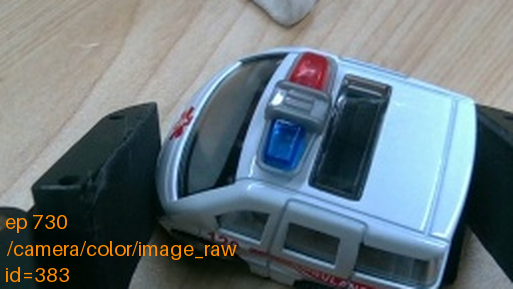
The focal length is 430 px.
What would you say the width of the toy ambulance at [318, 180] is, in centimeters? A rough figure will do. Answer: approx. 6 cm
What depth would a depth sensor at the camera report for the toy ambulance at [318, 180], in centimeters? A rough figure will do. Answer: approx. 8 cm
